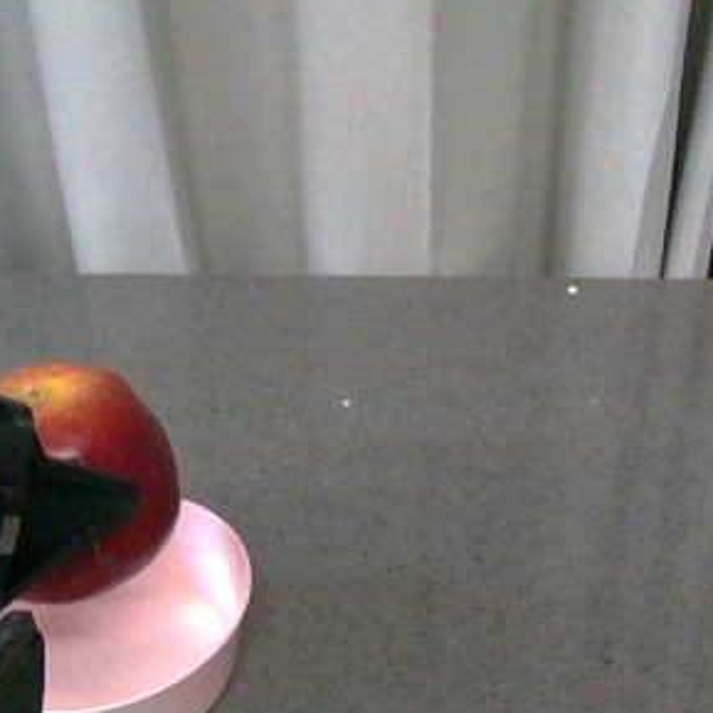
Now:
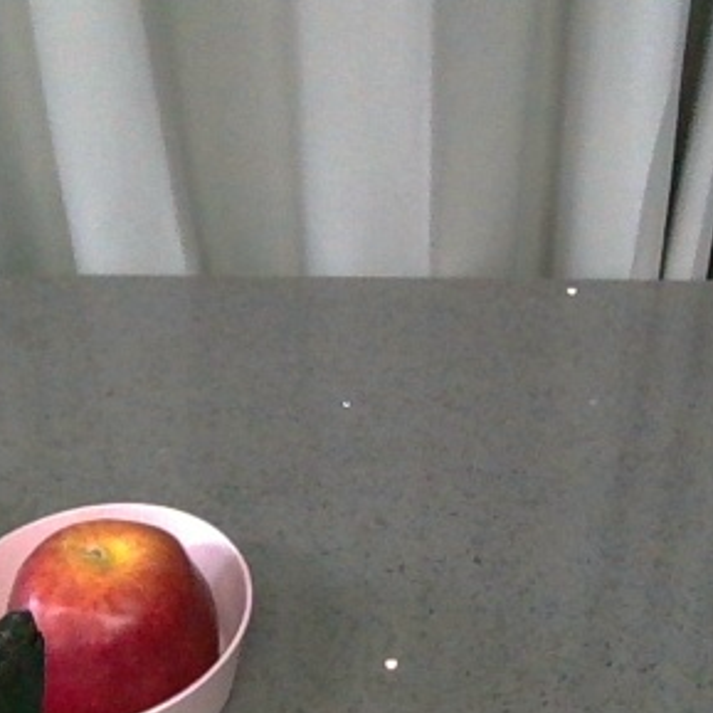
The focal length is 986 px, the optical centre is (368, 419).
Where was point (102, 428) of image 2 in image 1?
hidden
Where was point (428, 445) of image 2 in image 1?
[427, 444]
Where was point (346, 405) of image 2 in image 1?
[346, 404]
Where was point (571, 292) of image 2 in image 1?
[571, 290]
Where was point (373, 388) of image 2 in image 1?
[373, 387]
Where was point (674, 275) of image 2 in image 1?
[675, 273]
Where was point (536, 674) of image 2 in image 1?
[536, 673]
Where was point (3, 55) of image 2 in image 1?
[3, 53]
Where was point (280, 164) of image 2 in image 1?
[279, 162]
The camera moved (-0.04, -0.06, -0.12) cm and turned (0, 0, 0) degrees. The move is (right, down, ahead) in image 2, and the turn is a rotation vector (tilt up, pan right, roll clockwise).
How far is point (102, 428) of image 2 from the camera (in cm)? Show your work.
Match in image 1: hidden, so can't triangulate
Depth ≈ 55.8 cm
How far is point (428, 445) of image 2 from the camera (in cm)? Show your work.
Match in image 1: (427, 444)
Lens distortion: small
Corrected for the turn = (427, 444) rotated by (0, 0, 0) degrees = (427, 444)
Disparity in x = 427 − 428 = -1 px, too small to triangulate
Depth ≈ 54.2 cm
